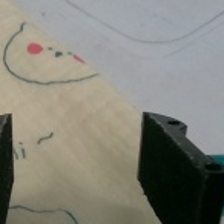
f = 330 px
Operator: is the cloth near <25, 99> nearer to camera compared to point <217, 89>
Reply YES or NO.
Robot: YES
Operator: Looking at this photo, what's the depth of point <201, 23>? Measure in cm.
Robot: Approximately 19.8 cm.
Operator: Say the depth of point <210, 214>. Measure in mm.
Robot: Approximately 71 mm.
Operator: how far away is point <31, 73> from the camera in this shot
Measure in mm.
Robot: Roughly 150 mm.
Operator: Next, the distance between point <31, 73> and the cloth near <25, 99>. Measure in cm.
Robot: Straight line: 1.4 cm.
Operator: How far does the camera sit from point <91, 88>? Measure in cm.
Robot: Its depth is about 14.5 cm.
